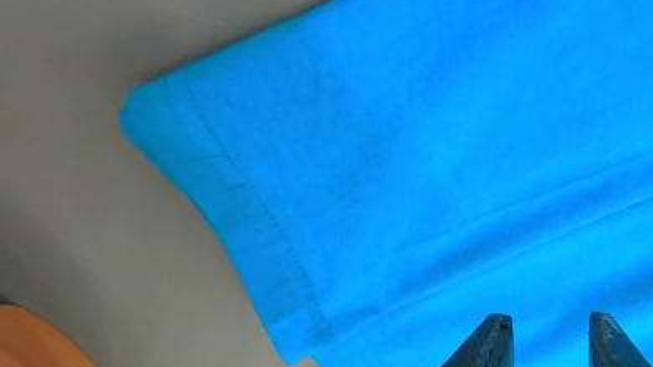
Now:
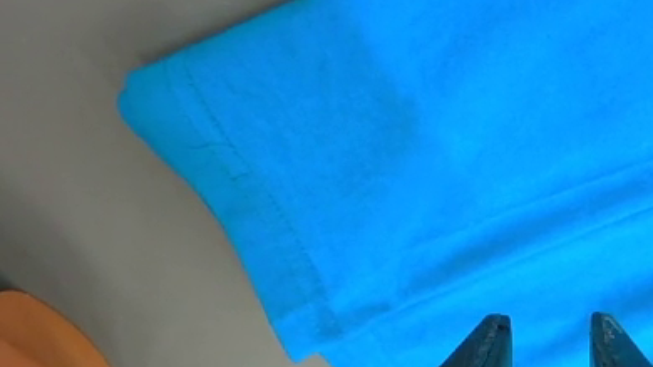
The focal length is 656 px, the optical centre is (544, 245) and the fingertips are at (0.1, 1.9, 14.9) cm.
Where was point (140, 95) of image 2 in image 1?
[141, 112]
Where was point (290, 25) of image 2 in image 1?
[282, 45]
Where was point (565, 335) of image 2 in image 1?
[548, 332]
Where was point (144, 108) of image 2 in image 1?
[145, 123]
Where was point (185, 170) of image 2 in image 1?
[183, 182]
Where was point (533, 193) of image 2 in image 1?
[514, 197]
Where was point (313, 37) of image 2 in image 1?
[303, 56]
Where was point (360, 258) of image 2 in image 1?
[351, 263]
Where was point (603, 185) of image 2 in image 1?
[580, 188]
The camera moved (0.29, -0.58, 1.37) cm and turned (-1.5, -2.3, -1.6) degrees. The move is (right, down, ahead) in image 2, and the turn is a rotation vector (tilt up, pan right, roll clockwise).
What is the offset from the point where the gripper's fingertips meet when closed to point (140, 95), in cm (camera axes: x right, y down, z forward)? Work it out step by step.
In image 1: (141, 112)
Lens distortion: small
With the camera's turn undone = (141, 112) rotated by (1.5, 2.3, 1.6) degrees = (178, 87)
Parallax in x = 178 - 140 = 38 px
Pixels from centre = 178 - 544 = -366 px
Depth = (focal length · move right - pixels from centre · move ahead) / parallax = (656 · 0.29 - (-366) · 1.37) / 38 = (190.24 - (-501.42)) / 38 = 691.66 / 38 = 18.2 cm
Right of the camera ≈ -11.4 cm
Down from the camera ≈ -4.2 cm
Offset = (right, down, depth) - fingertips = (-11.4, -4.2, 18.2) - (0.1, 1.9, 14.9) = (-11.5, -6.1, 3.3) cm
Would closing now pinch that exact spot? no
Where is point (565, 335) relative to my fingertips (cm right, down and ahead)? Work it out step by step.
In image 1: (548, 332)
Lens distortion: small
With the camera's turn undone = (548, 332) rotated by (1.5, 2.3, 1.6) degrees = (572, 315)
Parallax in y = 315 - 335 = -20 px
Pixels from centre = 315 - 245 = 70 px
Depth = (focal length · move down - pixels from centre · move ahead) / parallax = (656 · (-0.58) - 70 · 1.37) / (-20) = (-380.48 - 95.9) / (-20) = -476.38 / (-20) = 23.8 cm
Right of the camera = (x - centre x) · depth / focal length = (565 - 544) · 23.8 / 656 = 0.8 cm
Down from the camera = (y - centre y) · depth / focal length = (335 - 245) · 23.8 / 656 = 3.3 cm
Offset = (right, down, depth) - fingertips = (0.8, 3.3, 23.8) - (0.1, 1.9, 14.9) = (0.7, 1.4, 8.9) cm
Would closing now pinch that exact spot? no
